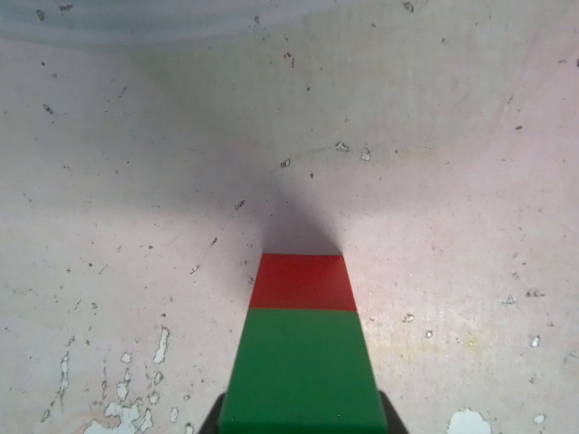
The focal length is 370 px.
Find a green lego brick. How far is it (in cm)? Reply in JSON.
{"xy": [303, 421], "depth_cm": 6.7}
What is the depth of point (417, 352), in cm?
15.0
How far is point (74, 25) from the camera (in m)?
0.124
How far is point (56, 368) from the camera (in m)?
0.154
